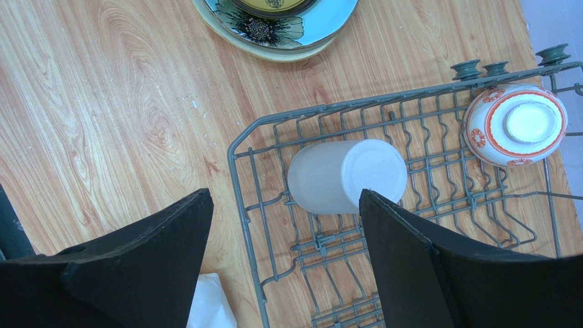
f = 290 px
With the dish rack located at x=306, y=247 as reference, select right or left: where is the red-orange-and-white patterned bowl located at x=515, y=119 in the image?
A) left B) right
B
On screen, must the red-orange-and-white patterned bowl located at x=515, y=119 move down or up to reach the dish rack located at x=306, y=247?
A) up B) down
B
